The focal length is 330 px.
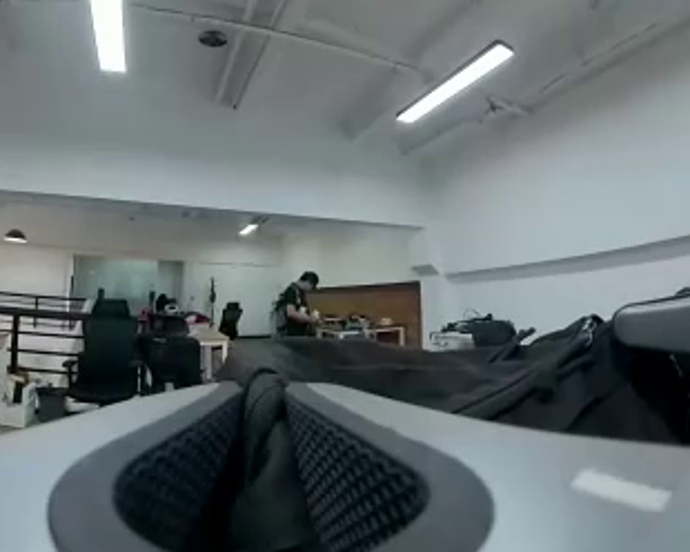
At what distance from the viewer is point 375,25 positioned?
8.645 ft

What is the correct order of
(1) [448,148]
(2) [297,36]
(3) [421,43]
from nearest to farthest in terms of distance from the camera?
(2) [297,36], (3) [421,43], (1) [448,148]

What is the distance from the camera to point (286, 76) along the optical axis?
326.3 centimetres

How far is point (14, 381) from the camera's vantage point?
2000 millimetres

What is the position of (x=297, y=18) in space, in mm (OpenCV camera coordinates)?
(-302, -2101, 2249)

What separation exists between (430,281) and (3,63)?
20.702ft

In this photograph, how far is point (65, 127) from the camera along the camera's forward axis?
2453 millimetres

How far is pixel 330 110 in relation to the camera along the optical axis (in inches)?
158.21

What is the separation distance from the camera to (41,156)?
2325mm

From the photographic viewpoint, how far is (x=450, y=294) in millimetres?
4849

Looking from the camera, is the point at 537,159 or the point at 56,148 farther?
the point at 537,159

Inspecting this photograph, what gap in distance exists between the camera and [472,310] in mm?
4537

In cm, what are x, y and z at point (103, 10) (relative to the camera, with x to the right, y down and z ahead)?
(-132.2, -152.0, 121.1)

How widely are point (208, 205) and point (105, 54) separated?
1911 millimetres

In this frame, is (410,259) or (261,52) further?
(410,259)

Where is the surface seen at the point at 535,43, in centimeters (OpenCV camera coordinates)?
(203.5, -219.8, 278.9)

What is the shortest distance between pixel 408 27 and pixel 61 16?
3.370 m

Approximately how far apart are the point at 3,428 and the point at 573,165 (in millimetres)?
5941

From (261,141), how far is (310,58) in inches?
45.32

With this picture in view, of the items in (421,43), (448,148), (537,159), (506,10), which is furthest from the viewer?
(448,148)

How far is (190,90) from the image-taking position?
3208 mm

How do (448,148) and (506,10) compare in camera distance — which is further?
(448,148)

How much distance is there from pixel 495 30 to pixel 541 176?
1.698 meters
